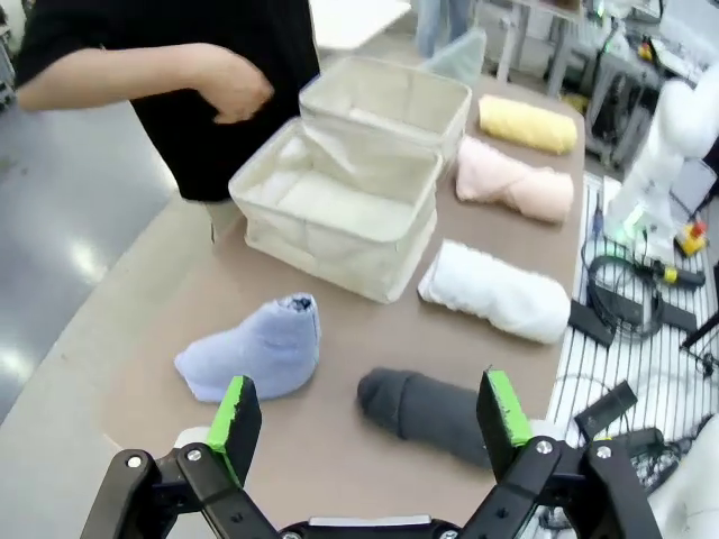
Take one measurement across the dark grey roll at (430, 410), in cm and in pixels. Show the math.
Real span ≈ 8.0 cm
Edges: (418, 442), (441, 381)
Span in pixels = √((441 − 418)² + (442 − 381)²) = 65 px
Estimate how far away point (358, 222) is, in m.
0.691
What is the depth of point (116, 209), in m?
1.935
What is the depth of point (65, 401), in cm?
132.1
